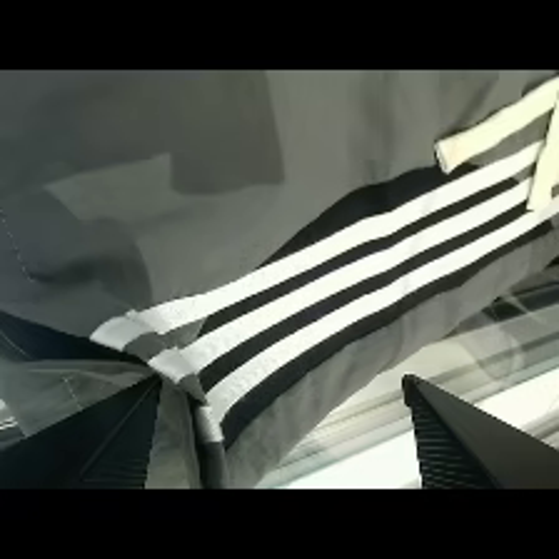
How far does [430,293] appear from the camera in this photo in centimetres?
32.1

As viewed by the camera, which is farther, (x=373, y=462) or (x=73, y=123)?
(x=373, y=462)

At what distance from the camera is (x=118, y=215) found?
0.20m

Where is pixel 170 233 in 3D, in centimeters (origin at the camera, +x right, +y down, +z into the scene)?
(-3.2, -2.0, 21.1)

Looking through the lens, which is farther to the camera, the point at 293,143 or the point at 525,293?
the point at 525,293

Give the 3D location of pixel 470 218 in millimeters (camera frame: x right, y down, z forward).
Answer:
(111, -37, 316)

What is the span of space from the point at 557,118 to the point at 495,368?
160 mm

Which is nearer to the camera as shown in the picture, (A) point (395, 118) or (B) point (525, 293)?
(A) point (395, 118)

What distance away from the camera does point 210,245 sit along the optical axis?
0.734ft

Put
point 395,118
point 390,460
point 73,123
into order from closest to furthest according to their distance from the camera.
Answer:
point 73,123
point 395,118
point 390,460

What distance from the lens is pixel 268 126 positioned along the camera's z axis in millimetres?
215

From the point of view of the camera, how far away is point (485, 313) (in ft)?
1.20

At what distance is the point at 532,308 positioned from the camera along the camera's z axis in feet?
1.29

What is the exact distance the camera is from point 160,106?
18.8 centimetres

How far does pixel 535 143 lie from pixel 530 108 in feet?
0.08

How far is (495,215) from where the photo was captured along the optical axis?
32.9 centimetres

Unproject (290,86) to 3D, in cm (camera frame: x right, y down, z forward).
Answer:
(1.1, -7.3, 21.4)

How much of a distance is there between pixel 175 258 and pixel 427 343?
0.18 meters

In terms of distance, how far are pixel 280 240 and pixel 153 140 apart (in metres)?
0.07

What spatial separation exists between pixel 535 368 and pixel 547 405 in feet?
0.14

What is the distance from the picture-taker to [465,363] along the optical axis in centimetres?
37.0

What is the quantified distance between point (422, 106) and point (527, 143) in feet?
0.31

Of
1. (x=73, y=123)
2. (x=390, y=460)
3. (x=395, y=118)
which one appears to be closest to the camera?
(x=73, y=123)
